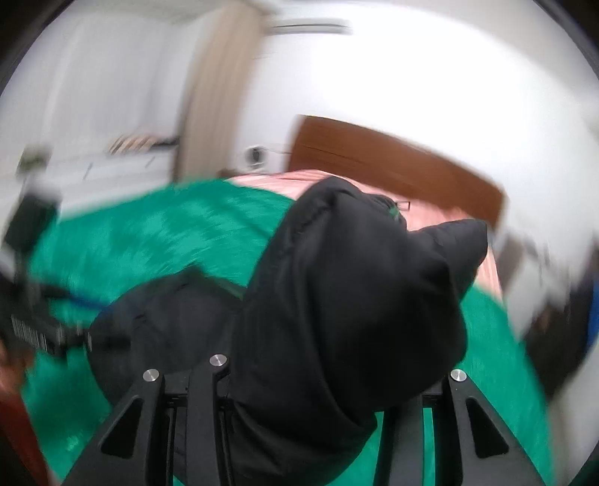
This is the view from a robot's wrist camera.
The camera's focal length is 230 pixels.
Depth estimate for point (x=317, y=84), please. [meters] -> 1.664 m
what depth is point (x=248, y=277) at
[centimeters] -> 50.9 cm
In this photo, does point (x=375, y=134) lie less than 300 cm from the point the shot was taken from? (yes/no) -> yes
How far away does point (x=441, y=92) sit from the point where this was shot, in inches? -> 48.9 in
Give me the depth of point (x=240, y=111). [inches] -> 80.0 in
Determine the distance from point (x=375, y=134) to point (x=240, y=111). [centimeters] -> 141.4 cm
